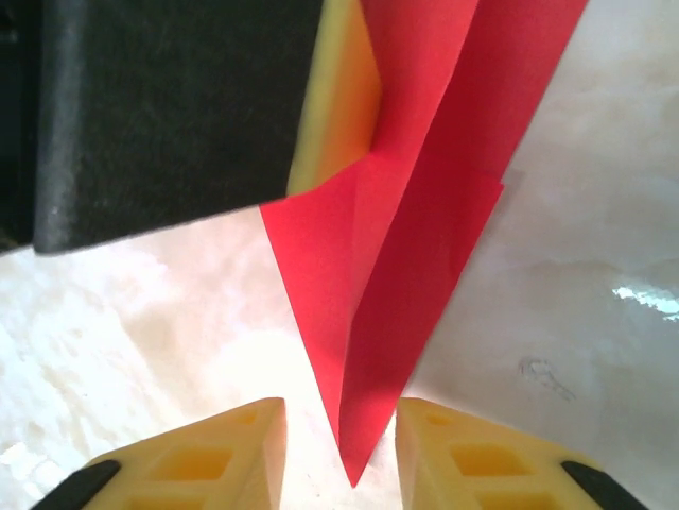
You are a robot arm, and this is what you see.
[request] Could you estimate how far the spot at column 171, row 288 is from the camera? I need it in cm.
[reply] 14.8 cm
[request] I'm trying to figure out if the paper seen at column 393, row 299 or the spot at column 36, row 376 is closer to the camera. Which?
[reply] the paper seen at column 393, row 299
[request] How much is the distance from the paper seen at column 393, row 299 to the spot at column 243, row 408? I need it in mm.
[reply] 49 mm
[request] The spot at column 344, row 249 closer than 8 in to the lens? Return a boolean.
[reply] true
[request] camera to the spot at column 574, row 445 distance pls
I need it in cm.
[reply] 10.1 cm
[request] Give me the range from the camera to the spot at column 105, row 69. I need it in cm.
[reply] 4.2 cm
